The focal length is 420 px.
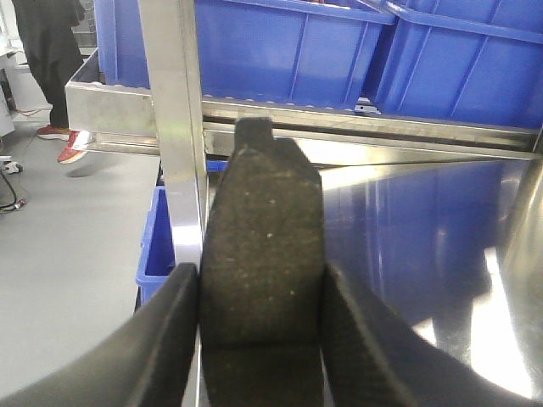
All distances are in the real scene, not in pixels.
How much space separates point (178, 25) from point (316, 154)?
277 mm

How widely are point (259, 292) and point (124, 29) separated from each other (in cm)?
60.0

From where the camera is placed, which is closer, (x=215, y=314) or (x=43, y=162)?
(x=215, y=314)

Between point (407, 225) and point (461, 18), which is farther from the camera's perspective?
point (461, 18)

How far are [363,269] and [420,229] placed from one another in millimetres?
114

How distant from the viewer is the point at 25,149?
227.3 cm

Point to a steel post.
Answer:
(174, 127)

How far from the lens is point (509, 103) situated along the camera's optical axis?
29.41 inches

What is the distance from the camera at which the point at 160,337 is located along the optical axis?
0.079 m

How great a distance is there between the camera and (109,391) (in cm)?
6.0

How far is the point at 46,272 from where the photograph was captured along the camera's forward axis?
1.517 metres

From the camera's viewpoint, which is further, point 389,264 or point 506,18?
point 506,18

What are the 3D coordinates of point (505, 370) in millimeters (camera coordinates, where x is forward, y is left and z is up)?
(363, -207, -160)

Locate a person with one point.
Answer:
(51, 51)

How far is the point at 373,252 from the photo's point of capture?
490 millimetres

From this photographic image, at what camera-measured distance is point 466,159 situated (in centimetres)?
69.4

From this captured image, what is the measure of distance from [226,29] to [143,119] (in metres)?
0.194

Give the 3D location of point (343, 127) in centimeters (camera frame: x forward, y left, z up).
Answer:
(68.0, -12.8, 9.3)

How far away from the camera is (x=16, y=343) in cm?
126.7
